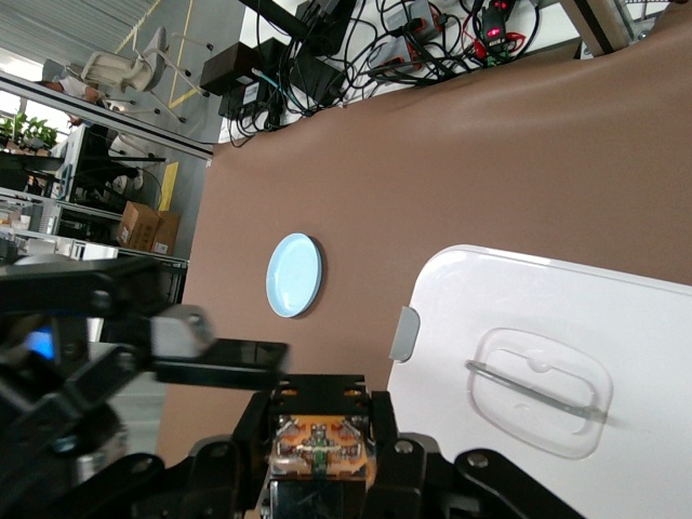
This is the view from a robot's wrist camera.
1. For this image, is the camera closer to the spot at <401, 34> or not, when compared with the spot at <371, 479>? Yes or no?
No.
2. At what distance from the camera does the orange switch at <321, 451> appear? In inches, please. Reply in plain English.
Roughly 4.8 inches.
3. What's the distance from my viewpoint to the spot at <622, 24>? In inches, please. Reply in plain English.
I'd say 19.4 inches.
